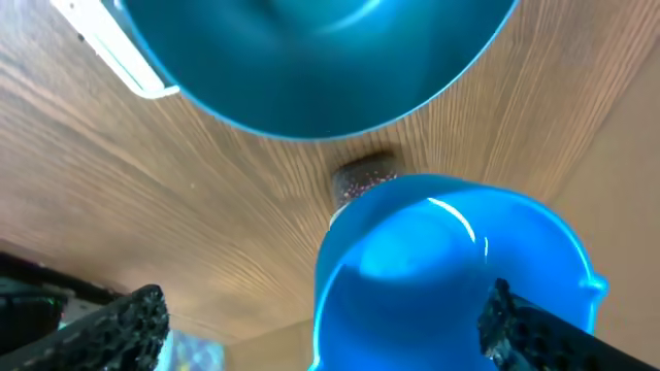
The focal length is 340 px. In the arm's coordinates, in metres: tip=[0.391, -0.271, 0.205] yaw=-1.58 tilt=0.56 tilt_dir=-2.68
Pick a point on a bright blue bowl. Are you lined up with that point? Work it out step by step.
Bright blue bowl: pixel (303, 68)
Spot straight below the gripper: (248, 8)
Error right in the image ≈ 0.025 m
Error up in the image ≈ -0.032 m
Image right, in the arm's axes = (cos(yaw), sin(yaw)) = (cos(-1.58), sin(-1.58)) = (-0.009, -1.000)
Image up, in the arm's axes = (-sin(yaw), cos(yaw)) = (1.000, -0.009)
Move = error right · image right + error up · image up = 0.025 · (-0.009, -1.000) + (-0.032) · (1.000, -0.009) = (-0.032, -0.025) m
Target = tip + move = (0.391, -0.271) + (-0.032, -0.025) = (0.359, -0.296) m
Length of the move = √((-0.032)² + (-0.025)²) = 0.041 m
Lined up (within 0.02 m)? 0.041 ≥ 0.02, so no
